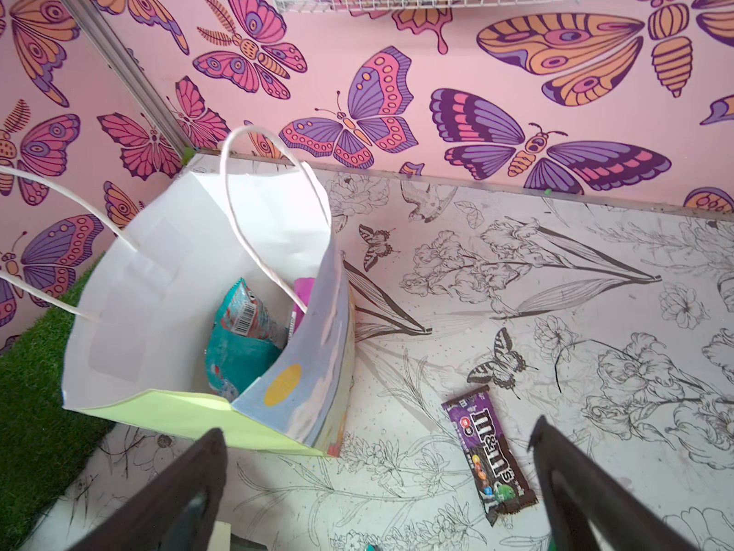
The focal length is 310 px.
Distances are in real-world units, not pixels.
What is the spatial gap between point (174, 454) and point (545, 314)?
0.55 metres

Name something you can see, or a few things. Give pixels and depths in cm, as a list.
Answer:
- teal candy bag (241, 344): 35.3 cm

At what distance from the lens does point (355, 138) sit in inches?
24.28

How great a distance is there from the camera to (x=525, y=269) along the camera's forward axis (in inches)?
18.69

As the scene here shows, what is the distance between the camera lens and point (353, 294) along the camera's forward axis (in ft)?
1.66

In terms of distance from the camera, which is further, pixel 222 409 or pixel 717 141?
pixel 717 141

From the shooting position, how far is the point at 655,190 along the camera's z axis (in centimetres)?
49.7

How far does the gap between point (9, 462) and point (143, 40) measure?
26.92 inches

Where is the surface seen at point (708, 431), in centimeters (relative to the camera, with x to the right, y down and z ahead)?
(38.9, 16.6, 34.1)

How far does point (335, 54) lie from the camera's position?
50.0 centimetres

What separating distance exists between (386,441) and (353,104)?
51.3cm

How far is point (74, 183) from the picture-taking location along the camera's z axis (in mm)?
618

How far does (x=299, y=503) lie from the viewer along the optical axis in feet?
1.25

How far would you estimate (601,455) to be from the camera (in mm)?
349

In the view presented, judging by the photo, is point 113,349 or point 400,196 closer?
point 113,349

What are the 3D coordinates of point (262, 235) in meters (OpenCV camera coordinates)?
(-0.121, -0.044, 0.364)

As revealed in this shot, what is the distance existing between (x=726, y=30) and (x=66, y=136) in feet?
3.28

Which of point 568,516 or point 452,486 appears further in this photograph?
point 452,486
